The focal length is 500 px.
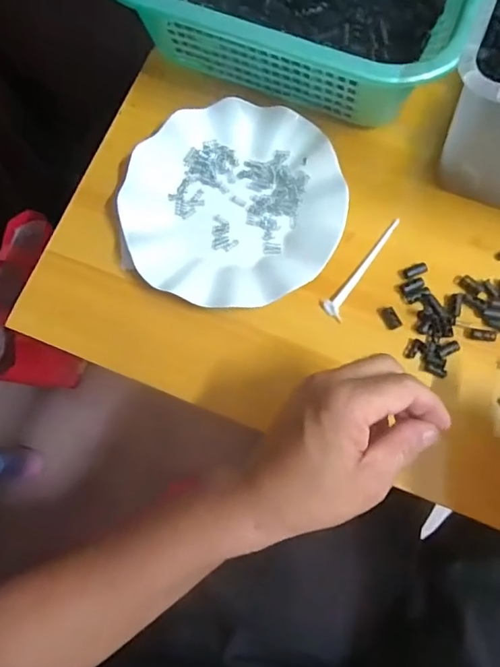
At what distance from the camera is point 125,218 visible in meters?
0.415

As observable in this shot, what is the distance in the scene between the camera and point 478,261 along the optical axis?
16.35 inches

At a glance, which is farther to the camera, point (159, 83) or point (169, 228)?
point (159, 83)

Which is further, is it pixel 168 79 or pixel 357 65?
pixel 168 79

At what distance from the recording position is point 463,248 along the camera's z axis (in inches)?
16.59

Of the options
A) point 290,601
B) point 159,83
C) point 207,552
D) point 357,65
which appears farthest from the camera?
point 159,83

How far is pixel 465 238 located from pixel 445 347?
103 millimetres

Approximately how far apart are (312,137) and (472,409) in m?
0.259

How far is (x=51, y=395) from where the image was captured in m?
0.889

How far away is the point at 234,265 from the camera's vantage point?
417mm

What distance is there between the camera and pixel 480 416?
1.266 ft

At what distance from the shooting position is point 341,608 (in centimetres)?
42.9

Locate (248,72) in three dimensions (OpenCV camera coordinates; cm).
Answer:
(-0.1, -22.4, 42.7)

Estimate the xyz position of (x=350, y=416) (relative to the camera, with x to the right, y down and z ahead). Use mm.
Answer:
(54, 45, 270)

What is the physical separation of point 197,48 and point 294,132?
10.8 cm

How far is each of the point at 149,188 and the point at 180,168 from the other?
0.109ft

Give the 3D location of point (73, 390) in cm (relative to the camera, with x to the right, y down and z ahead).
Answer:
(-31.1, 10.0, 87.4)

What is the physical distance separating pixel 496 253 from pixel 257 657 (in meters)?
0.384

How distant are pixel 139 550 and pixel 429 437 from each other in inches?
7.24

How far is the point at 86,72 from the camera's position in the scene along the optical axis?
0.783m

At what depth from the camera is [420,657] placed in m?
0.424

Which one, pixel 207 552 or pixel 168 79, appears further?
pixel 168 79

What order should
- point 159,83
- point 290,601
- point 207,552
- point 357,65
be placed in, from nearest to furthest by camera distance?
point 207,552 → point 357,65 → point 290,601 → point 159,83
